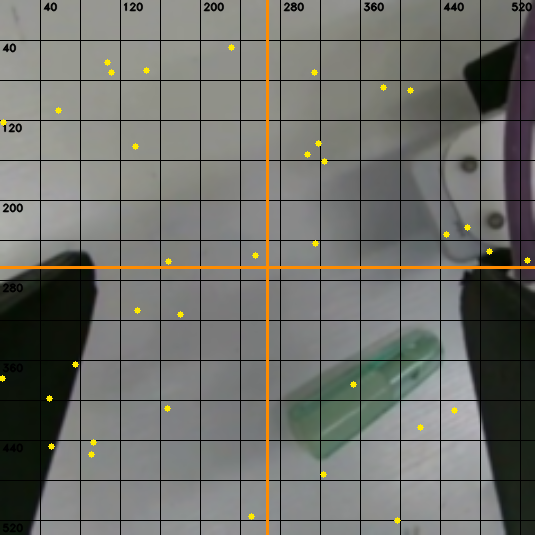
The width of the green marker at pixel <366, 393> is 3 centimeters.
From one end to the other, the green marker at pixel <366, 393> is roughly 9 centimeters.
